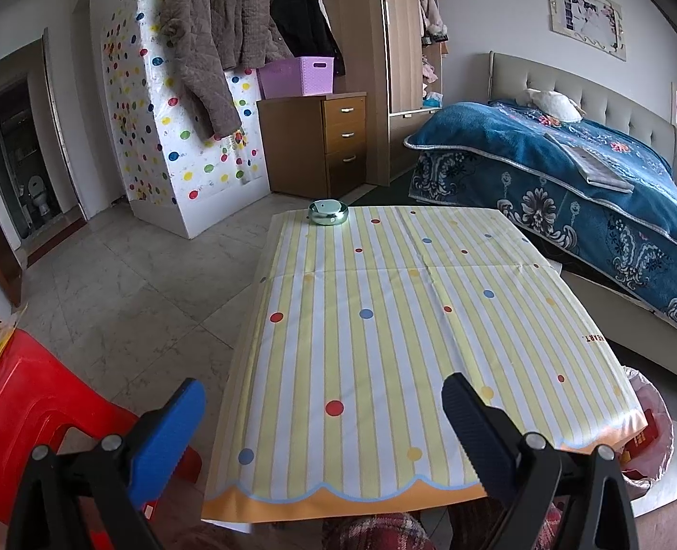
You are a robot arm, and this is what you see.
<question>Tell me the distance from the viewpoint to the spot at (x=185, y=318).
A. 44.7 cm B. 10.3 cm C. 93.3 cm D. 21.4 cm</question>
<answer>C</answer>
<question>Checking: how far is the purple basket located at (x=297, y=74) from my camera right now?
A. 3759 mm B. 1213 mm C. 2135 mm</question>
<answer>B</answer>
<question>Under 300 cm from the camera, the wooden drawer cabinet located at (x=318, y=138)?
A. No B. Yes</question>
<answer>B</answer>
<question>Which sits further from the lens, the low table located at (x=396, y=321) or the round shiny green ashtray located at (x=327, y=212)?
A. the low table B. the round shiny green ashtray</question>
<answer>B</answer>
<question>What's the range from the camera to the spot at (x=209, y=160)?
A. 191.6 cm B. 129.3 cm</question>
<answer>B</answer>
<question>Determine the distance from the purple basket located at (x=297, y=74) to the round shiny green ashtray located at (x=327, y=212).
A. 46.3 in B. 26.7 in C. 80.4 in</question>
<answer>A</answer>
